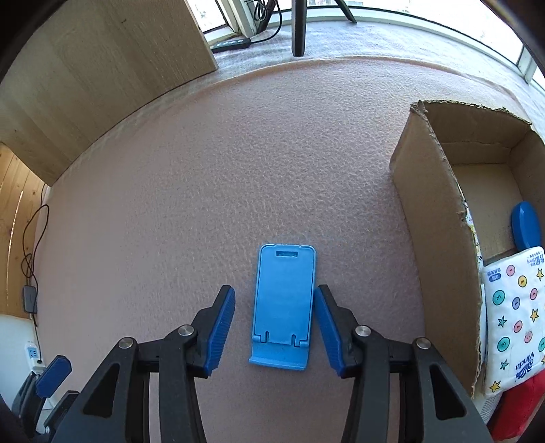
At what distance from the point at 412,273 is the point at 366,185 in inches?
2.62

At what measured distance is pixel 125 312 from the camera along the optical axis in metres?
0.152

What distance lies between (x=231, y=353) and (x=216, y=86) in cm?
27.1

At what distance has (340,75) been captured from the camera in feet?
0.537

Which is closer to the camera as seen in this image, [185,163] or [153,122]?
[185,163]

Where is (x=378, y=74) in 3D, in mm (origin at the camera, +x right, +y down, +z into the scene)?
(115, -177, 155)

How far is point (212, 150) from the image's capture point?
0.170 meters

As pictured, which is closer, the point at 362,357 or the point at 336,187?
the point at 362,357

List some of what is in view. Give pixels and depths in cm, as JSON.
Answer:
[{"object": "pink mat", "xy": [204, 191], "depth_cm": 16.0}, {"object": "blue phone stand", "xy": [283, 307], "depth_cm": 12.0}]

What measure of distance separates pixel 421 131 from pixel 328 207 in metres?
0.078

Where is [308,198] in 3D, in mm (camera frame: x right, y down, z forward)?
(24, -26, 139)

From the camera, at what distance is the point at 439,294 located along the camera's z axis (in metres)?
0.081

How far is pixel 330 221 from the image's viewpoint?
0.132 metres

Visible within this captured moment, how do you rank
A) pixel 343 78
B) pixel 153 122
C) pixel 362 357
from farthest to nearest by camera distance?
pixel 153 122, pixel 343 78, pixel 362 357

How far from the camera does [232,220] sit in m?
0.148

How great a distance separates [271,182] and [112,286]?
18.5 centimetres

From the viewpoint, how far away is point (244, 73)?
0.621 feet

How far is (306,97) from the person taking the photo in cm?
16.3
